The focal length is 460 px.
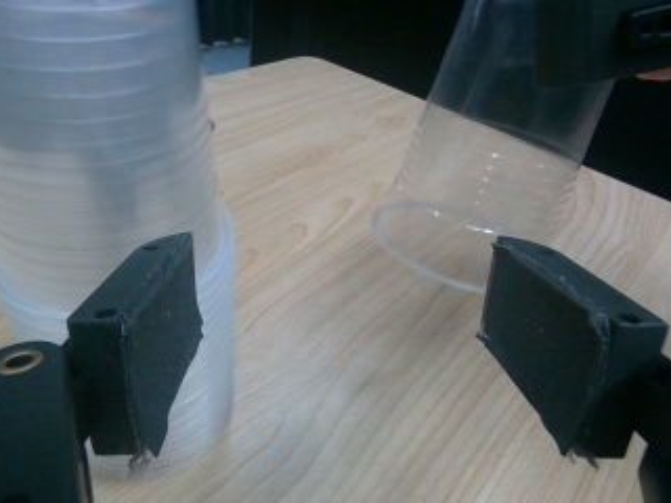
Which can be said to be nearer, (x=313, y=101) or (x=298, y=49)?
(x=313, y=101)

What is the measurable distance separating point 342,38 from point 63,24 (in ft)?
4.464

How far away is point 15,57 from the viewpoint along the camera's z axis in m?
0.079

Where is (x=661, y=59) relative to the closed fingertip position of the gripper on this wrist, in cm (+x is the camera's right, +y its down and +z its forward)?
(8.1, -5.6, 0.7)

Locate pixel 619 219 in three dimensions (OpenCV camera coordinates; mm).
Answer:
(221, -25, 372)

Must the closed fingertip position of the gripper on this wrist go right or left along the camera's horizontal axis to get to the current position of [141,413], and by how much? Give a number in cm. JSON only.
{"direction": "left", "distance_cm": 3.1}

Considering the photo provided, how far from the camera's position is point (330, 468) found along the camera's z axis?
7.17 inches

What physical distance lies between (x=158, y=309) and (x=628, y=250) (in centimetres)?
35.3

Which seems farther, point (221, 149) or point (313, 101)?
point (313, 101)

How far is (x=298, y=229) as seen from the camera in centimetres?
30.0

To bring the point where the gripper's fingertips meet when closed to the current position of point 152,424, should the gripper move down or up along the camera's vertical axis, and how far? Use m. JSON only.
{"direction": "down", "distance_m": 0.021}

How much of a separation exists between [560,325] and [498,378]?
0.162 m

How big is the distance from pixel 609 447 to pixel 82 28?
117 millimetres

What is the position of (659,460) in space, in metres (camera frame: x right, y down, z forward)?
(0.047, 0.030, 0.069)

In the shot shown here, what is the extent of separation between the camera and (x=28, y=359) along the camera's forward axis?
6.3cm

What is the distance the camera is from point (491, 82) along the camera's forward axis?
0.145 metres

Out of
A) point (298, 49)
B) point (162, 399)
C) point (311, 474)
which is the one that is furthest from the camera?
point (298, 49)

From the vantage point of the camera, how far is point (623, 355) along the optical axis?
0.238 feet

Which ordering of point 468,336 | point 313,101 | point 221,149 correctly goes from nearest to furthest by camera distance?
point 468,336, point 221,149, point 313,101

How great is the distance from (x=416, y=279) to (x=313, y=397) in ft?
0.344

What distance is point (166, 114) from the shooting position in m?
0.099

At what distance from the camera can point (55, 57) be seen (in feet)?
0.262

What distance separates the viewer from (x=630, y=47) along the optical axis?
118 mm

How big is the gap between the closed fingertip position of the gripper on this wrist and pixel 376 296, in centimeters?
15.1

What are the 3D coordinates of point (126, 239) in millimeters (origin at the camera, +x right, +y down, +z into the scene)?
(-49, -3, 104)

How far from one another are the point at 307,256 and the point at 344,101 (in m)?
0.259
